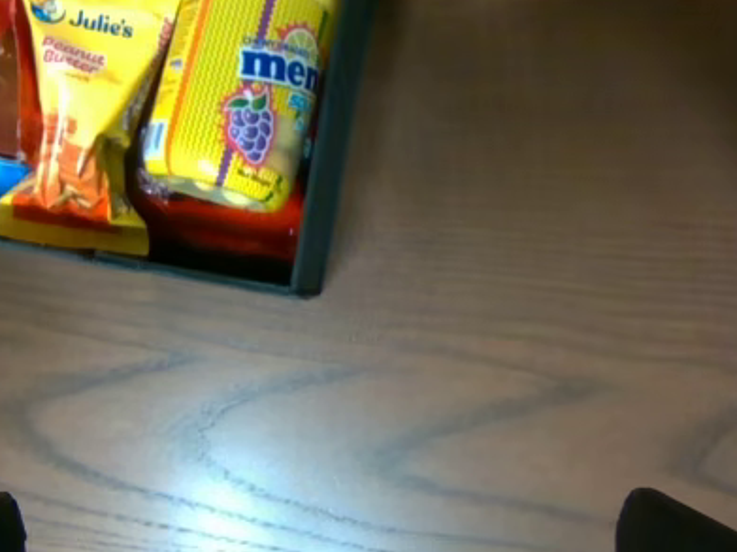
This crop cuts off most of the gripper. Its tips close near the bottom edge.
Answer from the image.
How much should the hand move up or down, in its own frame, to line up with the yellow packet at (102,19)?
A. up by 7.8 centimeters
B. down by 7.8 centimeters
A.

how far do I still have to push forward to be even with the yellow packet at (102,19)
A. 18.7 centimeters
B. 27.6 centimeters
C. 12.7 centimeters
A.

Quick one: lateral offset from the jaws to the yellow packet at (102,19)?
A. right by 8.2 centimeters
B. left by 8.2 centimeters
B.

